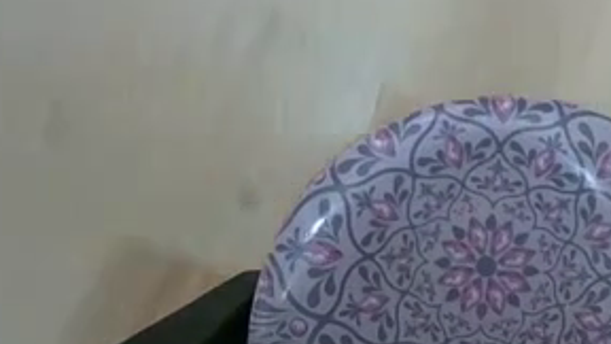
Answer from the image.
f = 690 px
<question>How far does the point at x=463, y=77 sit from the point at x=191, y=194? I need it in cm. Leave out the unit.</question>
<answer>6.5</answer>
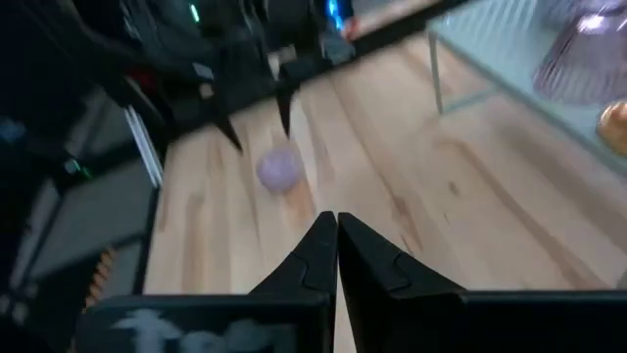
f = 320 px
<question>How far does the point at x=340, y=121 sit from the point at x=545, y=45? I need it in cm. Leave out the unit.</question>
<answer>30.5</answer>
